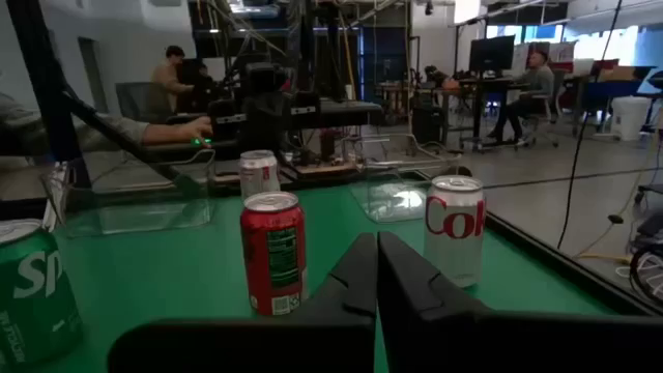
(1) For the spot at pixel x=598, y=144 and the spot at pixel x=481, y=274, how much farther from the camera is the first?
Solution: ~431 centimeters.
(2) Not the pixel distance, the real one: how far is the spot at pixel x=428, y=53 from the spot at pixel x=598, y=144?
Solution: ~273 centimeters.
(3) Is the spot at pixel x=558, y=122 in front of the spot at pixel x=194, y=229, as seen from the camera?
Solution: No.
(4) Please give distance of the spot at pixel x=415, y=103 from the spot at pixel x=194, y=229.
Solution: ~478 centimeters.
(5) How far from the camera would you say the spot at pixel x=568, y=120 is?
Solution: ~478 centimeters.
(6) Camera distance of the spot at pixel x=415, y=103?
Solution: ~494 centimeters.
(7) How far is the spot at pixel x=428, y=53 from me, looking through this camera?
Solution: ~500 centimeters.
